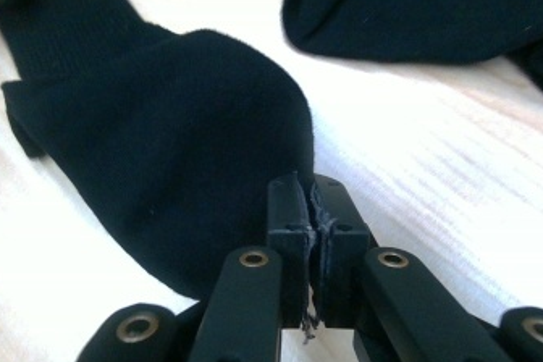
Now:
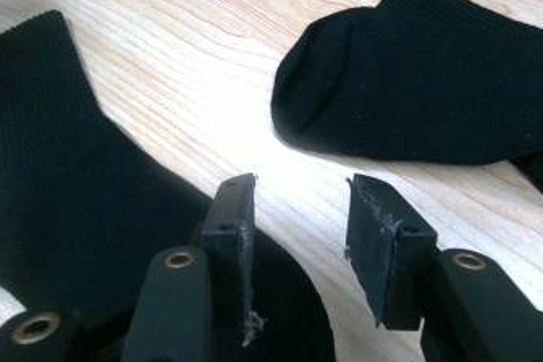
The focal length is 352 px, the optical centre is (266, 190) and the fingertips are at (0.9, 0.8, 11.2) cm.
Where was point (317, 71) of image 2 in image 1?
out of view
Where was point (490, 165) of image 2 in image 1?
[489, 62]
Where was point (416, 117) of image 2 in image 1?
[420, 19]
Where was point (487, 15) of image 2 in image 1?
out of view
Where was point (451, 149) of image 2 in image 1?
[452, 48]
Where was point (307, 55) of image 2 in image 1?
out of view
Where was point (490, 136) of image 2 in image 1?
[490, 33]
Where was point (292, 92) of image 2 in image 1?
[302, 0]
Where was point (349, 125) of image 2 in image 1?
[355, 29]
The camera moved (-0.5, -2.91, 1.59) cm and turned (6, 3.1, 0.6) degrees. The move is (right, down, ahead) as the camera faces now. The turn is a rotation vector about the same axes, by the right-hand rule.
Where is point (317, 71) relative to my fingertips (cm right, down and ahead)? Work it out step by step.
Same point in image 1: out of view, so can't triangulate
Depth by eye ≈ 16.8 cm
Right of the camera = (x - centre x) · depth / focal length = (317 - 266) · 16.8 / 352 = 2.4 cm
Down from the camera = (y - centre y) · depth / focal length = (71 - 190) · 16.8 / 352 = -5.7 cm
From the fingertips = (right, down, depth) - fingertips = (2.4, -5.7, 16.8) - (0.9, 0.8, 11.2) = (1.5, -6.5, 5.6) cm
Is that point where the fingertips would close? no
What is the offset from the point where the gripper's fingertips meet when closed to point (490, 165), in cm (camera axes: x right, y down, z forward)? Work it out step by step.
Same point in image 1: (489, 62)
Lens distortion: small
Without the rotation = (489, 62) rotated by (-6, -3.1, -0.6) degrees = (456, 104)
Shift in y = 104 - 165 = -61 px
Pixels from centre = 104 - 190 = -86 px
Depth = (focal length · move down - pixels from centre · move ahead) / shift = (352 · (-2.91) - (-86) · 1.59) / (-61) = (-1024.32 - (-136.74)) / (-61) = -887.58 / (-61) = 14.6 cm
Right of the camera = (x - centre x) · depth / focal length = (490 - 266) · 14.6 / 352 = 9.3 cm
Down from the camera = (y - centre y) · depth / focal length = (165 - 190) · 14.6 / 352 = -1.0 cm
From the fingertips = (right, down, depth) - fingertips = (9.3, -1.0, 14.6) - (0.9, 0.8, 11.2) = (8.4, -1.8, 3.4) cm
Is that point where the fingertips would close? no
